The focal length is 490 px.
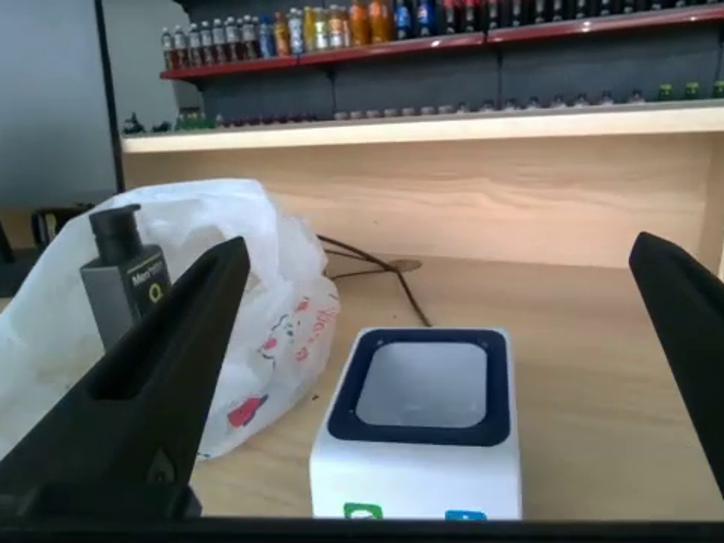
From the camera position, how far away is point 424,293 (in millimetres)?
518

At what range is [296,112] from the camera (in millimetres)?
2057

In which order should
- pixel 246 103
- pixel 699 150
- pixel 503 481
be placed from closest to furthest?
pixel 503 481
pixel 699 150
pixel 246 103

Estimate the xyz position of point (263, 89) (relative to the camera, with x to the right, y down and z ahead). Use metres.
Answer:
(-0.403, -0.752, 2.083)

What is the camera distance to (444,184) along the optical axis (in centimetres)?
58.8

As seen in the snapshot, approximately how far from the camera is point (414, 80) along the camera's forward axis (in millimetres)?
1845

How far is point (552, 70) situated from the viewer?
163.7 centimetres

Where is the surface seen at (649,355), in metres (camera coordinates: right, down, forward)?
(0.218, 0.064, 0.355)

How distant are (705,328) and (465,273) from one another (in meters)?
0.473

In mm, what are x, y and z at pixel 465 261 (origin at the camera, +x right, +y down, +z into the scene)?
(126, -12, 592)

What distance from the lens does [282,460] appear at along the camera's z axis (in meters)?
0.308

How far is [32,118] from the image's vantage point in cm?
69.5

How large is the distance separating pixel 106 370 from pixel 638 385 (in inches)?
13.33

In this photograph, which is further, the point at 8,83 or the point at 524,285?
the point at 8,83

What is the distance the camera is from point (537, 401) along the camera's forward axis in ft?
1.063

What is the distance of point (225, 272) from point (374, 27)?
1846 millimetres

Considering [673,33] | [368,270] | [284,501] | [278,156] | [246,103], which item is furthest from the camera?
[246,103]

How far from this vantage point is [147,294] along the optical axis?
42.6cm

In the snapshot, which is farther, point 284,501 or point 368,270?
point 368,270

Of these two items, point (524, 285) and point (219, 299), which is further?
point (524, 285)

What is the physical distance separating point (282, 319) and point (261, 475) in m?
0.107

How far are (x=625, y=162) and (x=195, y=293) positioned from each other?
1.609 feet

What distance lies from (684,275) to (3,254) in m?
0.914
